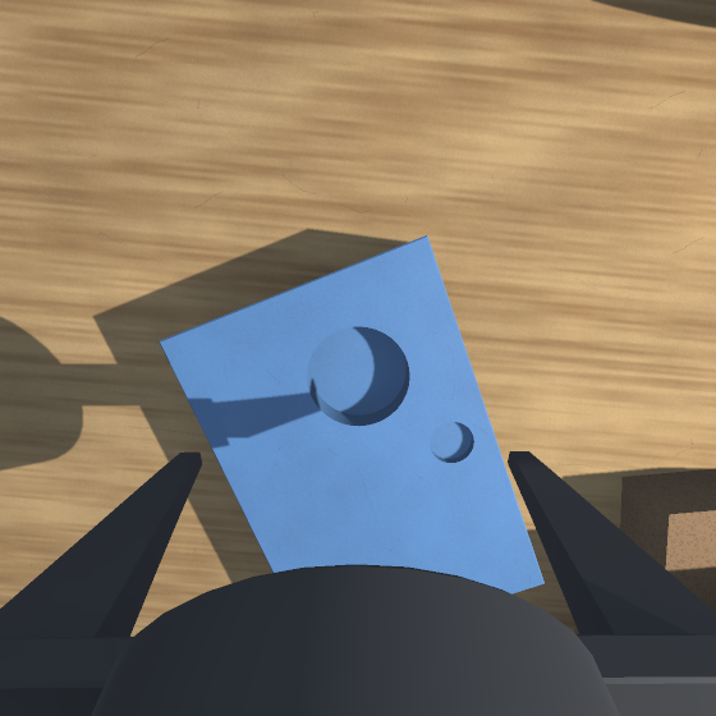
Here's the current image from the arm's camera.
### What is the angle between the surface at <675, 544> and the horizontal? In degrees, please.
0

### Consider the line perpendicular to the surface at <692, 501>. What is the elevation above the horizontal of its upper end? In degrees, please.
0

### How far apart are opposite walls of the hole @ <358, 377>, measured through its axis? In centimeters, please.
3.4

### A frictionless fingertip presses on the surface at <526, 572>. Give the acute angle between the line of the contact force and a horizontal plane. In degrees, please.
90

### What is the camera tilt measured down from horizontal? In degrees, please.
78

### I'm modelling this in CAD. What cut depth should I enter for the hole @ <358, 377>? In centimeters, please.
1.1

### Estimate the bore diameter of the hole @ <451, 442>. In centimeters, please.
1.5

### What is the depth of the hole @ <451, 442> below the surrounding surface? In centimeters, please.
0.3

